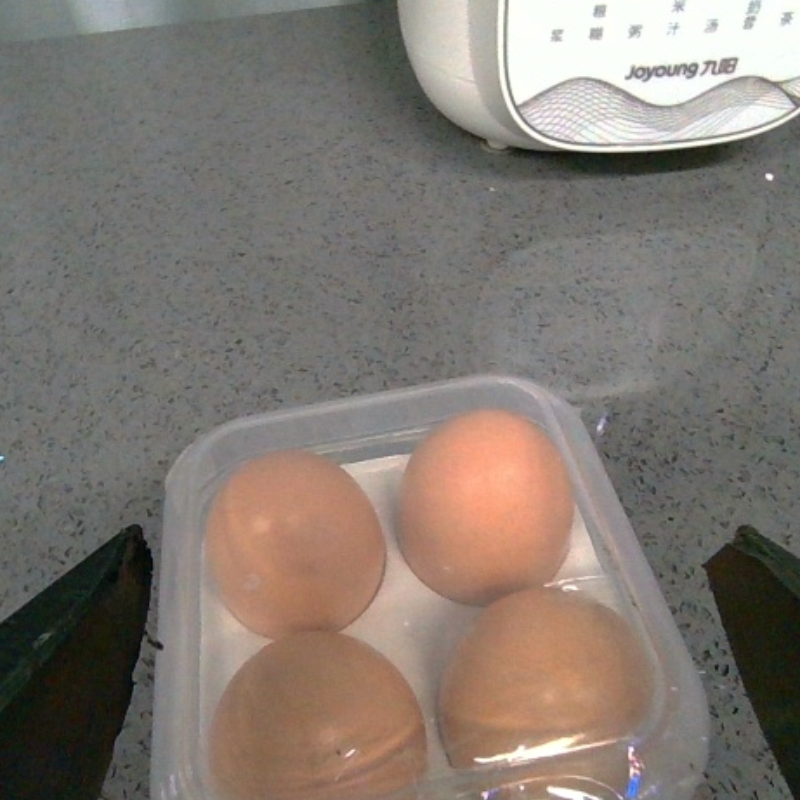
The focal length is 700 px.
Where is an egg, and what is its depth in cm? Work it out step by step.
Pixel: (485, 490)
Edge pixels: (398, 507), (573, 507)
Span in pixels = 573 − 398 = 175 px
Physical span ≈ 3.9 cm
Depth = focal length × physical span / span in pixels = 700 × 3.9 / 175 = 15.6 cm
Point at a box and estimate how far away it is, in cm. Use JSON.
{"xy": [330, 426], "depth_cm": 15.9}
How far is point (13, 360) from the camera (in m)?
0.27
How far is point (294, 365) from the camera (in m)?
0.26
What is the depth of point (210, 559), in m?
0.15
